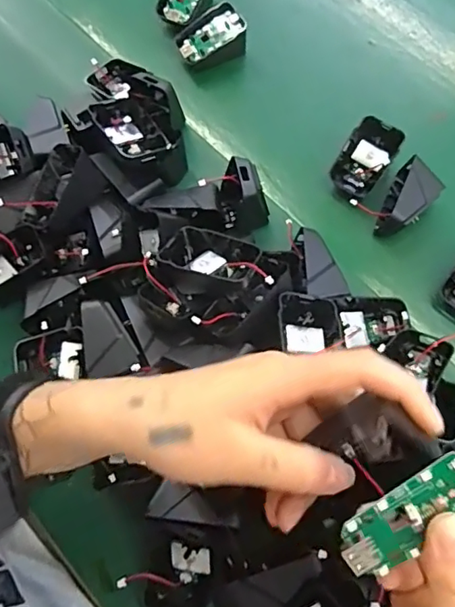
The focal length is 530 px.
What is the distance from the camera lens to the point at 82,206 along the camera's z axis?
0.43 metres

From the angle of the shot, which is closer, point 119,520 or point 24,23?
point 119,520

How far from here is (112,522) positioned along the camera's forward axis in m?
0.41

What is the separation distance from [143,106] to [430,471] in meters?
0.38

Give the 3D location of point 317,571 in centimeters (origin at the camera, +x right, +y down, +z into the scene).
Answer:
(5.7, 16.3, 33.8)

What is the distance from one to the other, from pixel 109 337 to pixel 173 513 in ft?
0.42

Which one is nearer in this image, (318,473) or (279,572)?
(318,473)

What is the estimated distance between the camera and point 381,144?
0.45 metres

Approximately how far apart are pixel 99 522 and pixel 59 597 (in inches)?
1.91

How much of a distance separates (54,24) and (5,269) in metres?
0.28

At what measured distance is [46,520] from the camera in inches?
16.37

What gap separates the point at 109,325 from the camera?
1.309 ft

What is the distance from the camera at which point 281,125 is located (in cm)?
56.3

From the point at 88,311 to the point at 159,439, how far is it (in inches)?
6.86

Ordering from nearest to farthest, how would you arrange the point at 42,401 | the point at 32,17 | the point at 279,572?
the point at 42,401, the point at 279,572, the point at 32,17

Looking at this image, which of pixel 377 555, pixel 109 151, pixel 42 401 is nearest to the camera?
pixel 377 555

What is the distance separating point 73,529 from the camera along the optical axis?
0.41 meters

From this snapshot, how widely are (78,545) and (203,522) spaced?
10.9 centimetres

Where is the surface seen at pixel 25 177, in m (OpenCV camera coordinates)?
(-0.166, -0.106, 0.451)

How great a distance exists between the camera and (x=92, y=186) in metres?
0.43

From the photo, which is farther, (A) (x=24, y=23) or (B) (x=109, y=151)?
(A) (x=24, y=23)

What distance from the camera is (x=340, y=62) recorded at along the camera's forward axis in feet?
1.78

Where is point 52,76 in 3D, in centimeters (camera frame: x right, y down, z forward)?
(-18.5, -24.3, 56.3)
